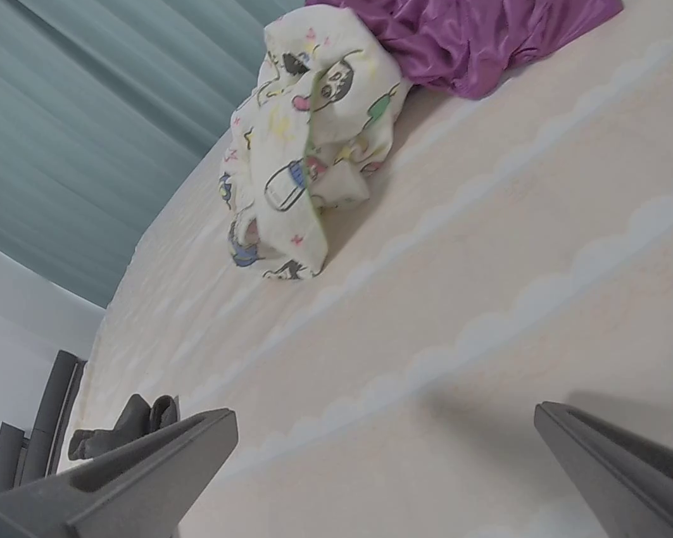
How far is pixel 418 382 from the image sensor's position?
14.1 centimetres

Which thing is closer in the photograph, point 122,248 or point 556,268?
point 556,268

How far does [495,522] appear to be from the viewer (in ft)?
0.294

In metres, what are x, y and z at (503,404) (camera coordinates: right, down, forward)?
(0.061, 0.052, 0.109)

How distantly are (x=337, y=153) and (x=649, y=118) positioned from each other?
0.634ft

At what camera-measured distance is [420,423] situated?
130mm

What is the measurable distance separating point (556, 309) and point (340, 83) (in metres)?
0.193

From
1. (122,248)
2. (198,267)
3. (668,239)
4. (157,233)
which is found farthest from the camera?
(122,248)

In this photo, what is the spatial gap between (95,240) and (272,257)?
7.552ft

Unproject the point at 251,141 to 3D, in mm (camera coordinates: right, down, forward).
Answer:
(-62, -90, 223)

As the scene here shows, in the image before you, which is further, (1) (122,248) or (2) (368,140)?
(1) (122,248)

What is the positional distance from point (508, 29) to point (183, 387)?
16.56 inches

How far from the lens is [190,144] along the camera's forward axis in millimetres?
1549

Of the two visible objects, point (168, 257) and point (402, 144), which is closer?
point (402, 144)

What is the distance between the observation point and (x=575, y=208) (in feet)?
0.390

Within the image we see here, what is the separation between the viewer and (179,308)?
1.471 ft

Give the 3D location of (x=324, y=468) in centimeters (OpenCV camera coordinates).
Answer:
(-0.8, 10.2, 15.5)

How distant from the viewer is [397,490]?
122mm

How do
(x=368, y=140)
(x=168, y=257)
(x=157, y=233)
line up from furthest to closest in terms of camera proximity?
(x=157, y=233), (x=168, y=257), (x=368, y=140)

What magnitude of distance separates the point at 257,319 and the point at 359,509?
0.575ft

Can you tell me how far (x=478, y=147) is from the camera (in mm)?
181

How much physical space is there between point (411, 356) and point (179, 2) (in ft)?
5.356

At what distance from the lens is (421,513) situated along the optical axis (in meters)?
0.110
